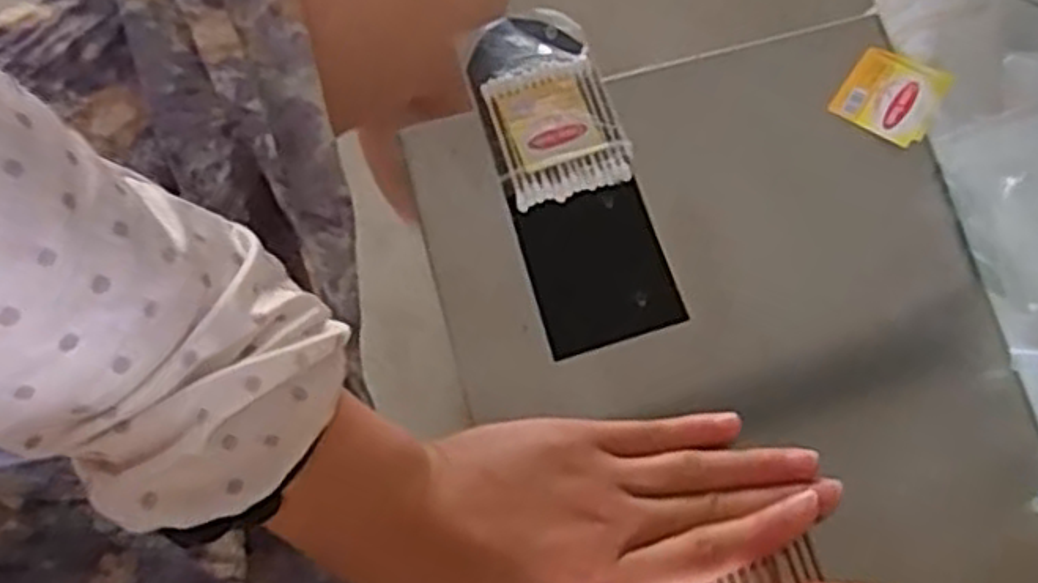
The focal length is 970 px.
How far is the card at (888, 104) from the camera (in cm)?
47.4
